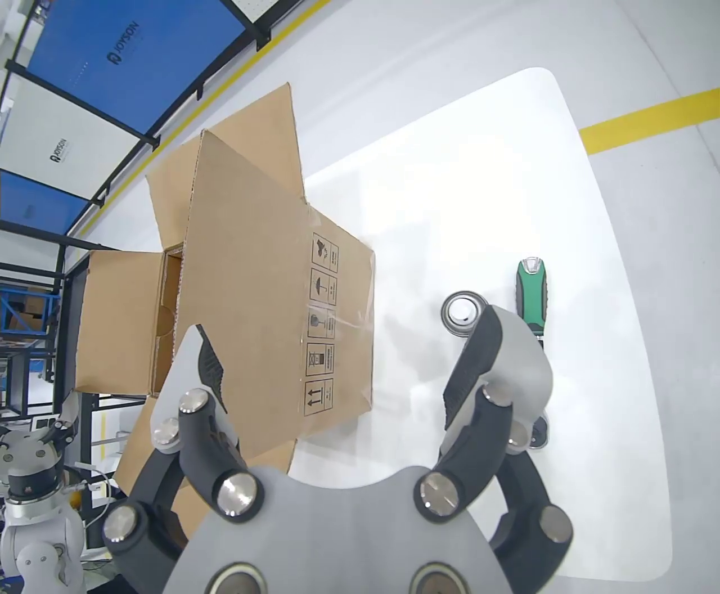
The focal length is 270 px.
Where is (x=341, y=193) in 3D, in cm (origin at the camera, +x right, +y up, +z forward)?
(-2.0, 18.6, 46.4)

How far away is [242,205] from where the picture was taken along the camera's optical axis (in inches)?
7.99

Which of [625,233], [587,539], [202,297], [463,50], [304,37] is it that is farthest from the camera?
[304,37]

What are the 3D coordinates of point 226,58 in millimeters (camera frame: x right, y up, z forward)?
(-965, 1879, 1920)

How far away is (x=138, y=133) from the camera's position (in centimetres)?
238.7

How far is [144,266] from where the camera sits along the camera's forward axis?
16.90 inches

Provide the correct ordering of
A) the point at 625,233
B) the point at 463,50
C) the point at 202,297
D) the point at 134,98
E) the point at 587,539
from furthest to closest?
the point at 134,98 → the point at 463,50 → the point at 625,233 → the point at 587,539 → the point at 202,297

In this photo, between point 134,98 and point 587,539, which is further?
point 134,98

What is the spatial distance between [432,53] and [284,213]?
144.3 centimetres

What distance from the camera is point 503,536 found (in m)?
0.068

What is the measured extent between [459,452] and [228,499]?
0.053 meters

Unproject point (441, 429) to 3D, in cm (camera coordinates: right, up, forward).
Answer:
(10.8, -15.6, 33.6)

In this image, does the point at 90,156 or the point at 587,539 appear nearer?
the point at 587,539

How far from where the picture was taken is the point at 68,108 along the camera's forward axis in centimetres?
200.2

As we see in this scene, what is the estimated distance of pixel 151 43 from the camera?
1703 mm

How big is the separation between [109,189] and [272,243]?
4.145 meters

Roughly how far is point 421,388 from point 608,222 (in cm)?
28.7

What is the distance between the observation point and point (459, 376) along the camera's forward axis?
97 millimetres

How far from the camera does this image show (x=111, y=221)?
9.408ft

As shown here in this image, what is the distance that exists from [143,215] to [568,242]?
314.0cm

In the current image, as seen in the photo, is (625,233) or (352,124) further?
(352,124)

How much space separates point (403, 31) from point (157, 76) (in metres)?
1.963

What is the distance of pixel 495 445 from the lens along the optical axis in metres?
0.069
